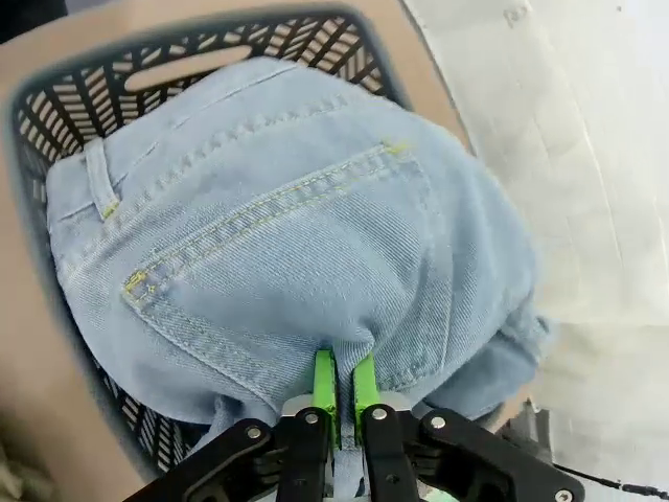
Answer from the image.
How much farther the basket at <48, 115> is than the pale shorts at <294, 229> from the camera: 35 mm.
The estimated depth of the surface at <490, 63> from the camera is 1306 mm.
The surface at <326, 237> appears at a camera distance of 124 mm.
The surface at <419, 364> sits 142 mm from the camera.
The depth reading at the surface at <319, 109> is 140 mm.
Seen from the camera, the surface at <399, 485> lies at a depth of 76 mm.
